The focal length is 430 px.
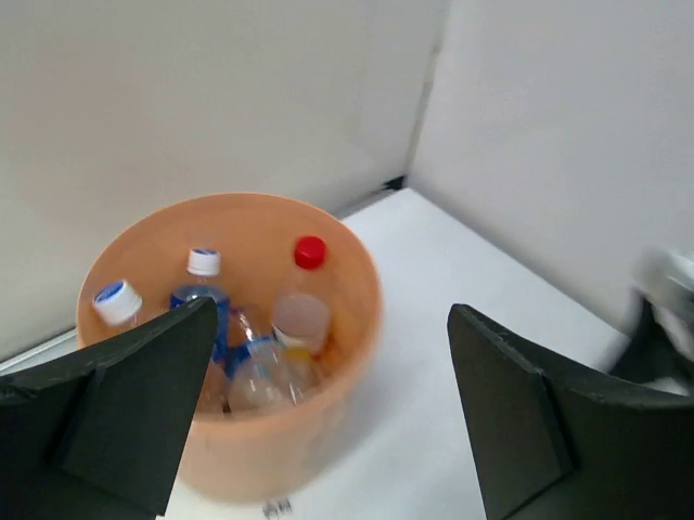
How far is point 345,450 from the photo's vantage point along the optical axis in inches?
19.42

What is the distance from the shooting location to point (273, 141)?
23.99 inches

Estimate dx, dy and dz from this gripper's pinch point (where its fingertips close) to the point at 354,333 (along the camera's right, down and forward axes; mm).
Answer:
(13, 54, 288)

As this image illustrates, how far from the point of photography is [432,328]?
2.073ft

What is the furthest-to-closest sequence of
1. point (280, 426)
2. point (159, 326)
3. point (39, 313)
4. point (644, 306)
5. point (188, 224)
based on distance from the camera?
1. point (39, 313)
2. point (188, 224)
3. point (644, 306)
4. point (280, 426)
5. point (159, 326)

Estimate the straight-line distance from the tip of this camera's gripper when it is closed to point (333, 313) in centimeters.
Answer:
31.2

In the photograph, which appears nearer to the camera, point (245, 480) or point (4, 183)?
point (245, 480)

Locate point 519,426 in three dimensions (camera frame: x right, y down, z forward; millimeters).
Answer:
(36, 33, 87)

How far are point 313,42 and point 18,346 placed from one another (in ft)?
1.772

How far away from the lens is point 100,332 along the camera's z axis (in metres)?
0.303

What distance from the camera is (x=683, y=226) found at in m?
0.556

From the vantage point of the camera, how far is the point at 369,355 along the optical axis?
0.323 m

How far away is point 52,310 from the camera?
0.535 meters

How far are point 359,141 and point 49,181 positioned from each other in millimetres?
462

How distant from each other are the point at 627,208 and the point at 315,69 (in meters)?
0.481

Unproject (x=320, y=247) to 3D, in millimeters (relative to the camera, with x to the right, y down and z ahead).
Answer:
(-25, -16, 402)

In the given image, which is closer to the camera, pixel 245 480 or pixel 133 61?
pixel 245 480

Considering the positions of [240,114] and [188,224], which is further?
[240,114]

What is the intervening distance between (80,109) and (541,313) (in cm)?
67.2

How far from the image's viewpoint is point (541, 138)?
0.653 metres

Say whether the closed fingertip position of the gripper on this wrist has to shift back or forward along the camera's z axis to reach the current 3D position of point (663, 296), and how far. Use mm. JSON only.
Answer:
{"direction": "forward", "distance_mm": 138}

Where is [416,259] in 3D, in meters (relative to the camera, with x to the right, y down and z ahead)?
(0.120, -0.008, 0.732)

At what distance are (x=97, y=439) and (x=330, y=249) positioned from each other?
13.82 inches

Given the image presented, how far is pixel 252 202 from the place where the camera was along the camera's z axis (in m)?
0.427

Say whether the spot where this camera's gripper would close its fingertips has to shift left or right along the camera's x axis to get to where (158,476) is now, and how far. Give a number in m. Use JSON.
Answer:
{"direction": "left", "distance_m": 0.042}

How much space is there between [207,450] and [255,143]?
0.420 meters

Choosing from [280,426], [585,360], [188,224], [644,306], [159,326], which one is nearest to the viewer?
[159,326]
